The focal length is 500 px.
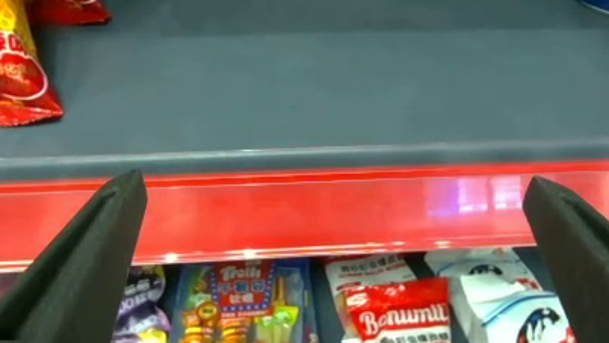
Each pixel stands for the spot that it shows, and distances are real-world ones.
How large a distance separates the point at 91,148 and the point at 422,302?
433 millimetres

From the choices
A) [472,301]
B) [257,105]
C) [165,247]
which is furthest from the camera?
[472,301]

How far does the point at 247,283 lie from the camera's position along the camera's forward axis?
55.6 cm

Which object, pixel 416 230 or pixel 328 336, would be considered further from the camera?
pixel 328 336

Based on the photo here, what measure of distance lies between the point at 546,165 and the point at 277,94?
12.5 cm

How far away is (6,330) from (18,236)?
138 millimetres

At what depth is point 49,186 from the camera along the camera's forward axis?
195 millimetres

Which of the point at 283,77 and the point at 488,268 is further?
the point at 488,268

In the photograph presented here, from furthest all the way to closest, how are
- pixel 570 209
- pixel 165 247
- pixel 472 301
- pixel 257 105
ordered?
pixel 472 301 → pixel 257 105 → pixel 165 247 → pixel 570 209

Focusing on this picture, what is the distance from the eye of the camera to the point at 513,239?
21.2 cm

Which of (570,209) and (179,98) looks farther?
(179,98)

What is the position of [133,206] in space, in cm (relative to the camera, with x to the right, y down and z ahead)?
(-4.0, 0.8, 11.5)

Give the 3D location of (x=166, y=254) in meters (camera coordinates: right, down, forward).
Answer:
(-0.057, 0.035, 0.202)

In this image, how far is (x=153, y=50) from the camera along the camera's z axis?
277 millimetres

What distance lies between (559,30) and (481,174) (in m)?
0.157

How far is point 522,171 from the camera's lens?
0.207 metres

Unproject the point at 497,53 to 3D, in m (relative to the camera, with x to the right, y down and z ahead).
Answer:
(0.108, -0.065, 0.282)

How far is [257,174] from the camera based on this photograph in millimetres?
202

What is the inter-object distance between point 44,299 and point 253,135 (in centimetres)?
13.9

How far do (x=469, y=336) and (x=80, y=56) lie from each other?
46.8cm

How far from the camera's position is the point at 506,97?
24.4cm

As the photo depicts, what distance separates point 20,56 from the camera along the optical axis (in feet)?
0.724

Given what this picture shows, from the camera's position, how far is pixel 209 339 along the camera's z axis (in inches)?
19.86
